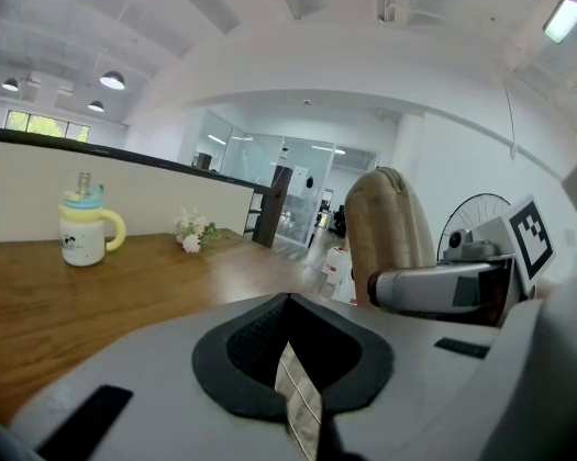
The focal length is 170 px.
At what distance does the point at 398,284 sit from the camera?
92 mm

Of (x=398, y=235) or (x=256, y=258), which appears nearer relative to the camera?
(x=398, y=235)

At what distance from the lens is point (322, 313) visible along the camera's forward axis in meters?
0.082

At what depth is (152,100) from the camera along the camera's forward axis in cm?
258.6

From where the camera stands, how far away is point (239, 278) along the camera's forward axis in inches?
18.95

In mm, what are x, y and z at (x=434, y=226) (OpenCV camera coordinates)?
(1164, -4, 1077)

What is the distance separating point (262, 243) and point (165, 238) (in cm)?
120.9

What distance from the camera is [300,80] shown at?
1390 millimetres

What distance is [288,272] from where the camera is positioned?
2.006 ft

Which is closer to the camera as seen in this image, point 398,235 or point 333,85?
point 398,235

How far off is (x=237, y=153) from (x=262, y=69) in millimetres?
2505

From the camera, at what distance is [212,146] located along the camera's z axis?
3236 millimetres

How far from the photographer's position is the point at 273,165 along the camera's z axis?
362.9cm

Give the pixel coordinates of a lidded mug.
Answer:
(86, 234)

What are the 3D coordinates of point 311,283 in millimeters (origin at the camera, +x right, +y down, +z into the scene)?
(80, 188, 572)

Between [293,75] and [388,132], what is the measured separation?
2292 millimetres

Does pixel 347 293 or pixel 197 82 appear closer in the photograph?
pixel 347 293

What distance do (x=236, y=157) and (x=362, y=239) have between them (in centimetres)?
440.6
